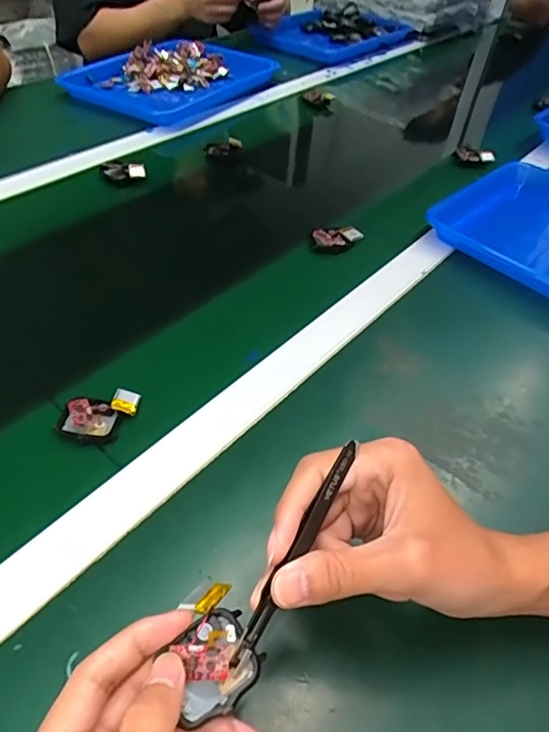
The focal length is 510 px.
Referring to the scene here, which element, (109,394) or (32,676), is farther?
(109,394)

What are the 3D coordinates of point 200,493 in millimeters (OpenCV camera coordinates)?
(-52, 89, 357)

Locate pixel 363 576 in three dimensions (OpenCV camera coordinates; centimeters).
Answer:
(4.1, 9.5, 23.2)

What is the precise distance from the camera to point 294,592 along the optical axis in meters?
0.23

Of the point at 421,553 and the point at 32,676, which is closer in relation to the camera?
the point at 421,553

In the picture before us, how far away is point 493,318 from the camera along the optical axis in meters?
0.53

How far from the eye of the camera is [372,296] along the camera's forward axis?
538 millimetres

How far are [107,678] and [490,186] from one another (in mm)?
665

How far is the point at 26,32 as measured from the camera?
1.86 meters

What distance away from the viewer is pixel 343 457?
0.844 feet

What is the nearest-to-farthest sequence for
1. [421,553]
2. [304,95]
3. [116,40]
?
[421,553] < [304,95] < [116,40]

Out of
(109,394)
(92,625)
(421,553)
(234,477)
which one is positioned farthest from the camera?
(109,394)

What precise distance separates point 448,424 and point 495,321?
0.558ft

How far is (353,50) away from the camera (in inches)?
42.03

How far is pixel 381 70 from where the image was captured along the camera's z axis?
121.1 centimetres

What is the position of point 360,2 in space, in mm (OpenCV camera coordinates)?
(202, -851, 1200)

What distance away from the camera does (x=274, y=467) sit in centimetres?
38.0

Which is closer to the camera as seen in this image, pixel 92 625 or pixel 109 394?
pixel 92 625

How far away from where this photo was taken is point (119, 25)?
1007 mm

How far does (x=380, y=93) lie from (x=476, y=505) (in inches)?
47.65

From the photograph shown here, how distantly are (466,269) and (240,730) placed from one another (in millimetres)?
501

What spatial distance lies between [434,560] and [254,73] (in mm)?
944

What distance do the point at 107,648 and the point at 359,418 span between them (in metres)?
0.25
